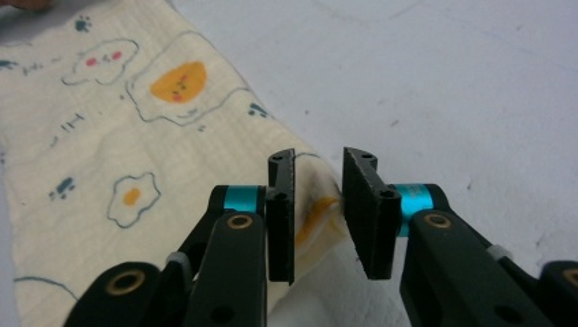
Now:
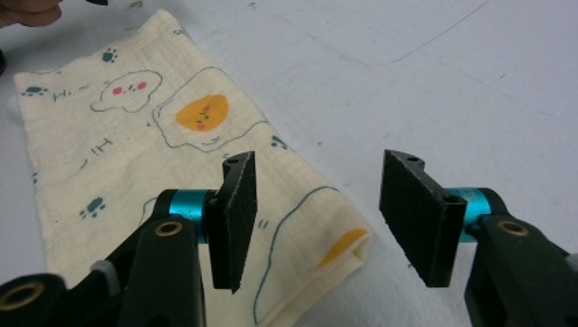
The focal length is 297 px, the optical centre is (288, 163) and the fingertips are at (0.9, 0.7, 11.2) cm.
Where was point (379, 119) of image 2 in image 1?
[374, 82]
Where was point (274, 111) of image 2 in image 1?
[258, 77]
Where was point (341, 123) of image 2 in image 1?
[331, 88]
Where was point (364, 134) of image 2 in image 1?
[357, 100]
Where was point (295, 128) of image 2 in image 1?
[280, 96]
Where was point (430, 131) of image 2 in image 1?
[432, 95]
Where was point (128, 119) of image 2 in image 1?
[101, 92]
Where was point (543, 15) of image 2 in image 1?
out of view
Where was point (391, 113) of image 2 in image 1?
[389, 76]
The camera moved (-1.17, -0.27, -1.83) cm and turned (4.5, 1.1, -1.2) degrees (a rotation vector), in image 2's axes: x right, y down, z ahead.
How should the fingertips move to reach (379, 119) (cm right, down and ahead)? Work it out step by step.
Match in image 1: (374, 82)
Lens distortion: small
Without the rotation = (374, 82) rotated by (-4.5, -1.1, 1.2) degrees = (368, 109)
Disparity in x = 368 − 379 = -11 px
Pixels from centre = 368 − 288 = 80 px
Depth = (focal length × move right − pixels from centre × move ahead) ÷ disparity = (297 × (-1.17) − 80 × (-1.83)) ÷ (-11) = (-347.49 − (-146.4)) ÷ (-11) = -201.09 ÷ (-11) = 18.3 cm
Right of the camera = (x − centre x) × depth ÷ focal length = (379 − 288) × 18.3 ÷ 297 = 5.6 cm
Down from the camera = (y − centre y) × depth ÷ focal length = (119 − 163) × 18.3 ÷ 297 = -2.7 cm
From the fingertips = (right, down, depth) − fingertips = (5.6, -2.7, 18.3) − (0.9, 0.7, 11.2) = (4.7, -3.4, 7.1) cm
Between the fingers? no
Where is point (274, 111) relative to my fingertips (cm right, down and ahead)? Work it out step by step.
Match in image 1: (258, 77)
Lens distortion: small
Without the rotation = (258, 77) rotated by (-4.5, -1.1, 1.2) degrees = (254, 101)
Disparity in x = 254 − 274 = -20 px
Pixels from centre = 254 − 288 = -34 px
Depth = (focal length × move right − pixels from centre × move ahead) ÷ disparity = (297 × (-1.17) − (-34) × (-1.83)) ÷ (-20) = (-347.49 − 62.22) ÷ (-20) = -409.71 ÷ (-20) = 20.5 cm
Right of the camera = (x − centre x) × depth ÷ focal length = (274 − 288) × 20.5 ÷ 297 = -1.0 cm
Down from the camera = (y − centre y) × depth ÷ focal length = (111 − 163) × 20.5 ÷ 297 = -3.6 cm
From the fingertips = (right, down, depth) − fingertips = (-1.0, -3.6, 20.5) − (0.9, 0.7, 11.2) = (-1.9, -4.3, 9.3) cm
Between the fingers? no
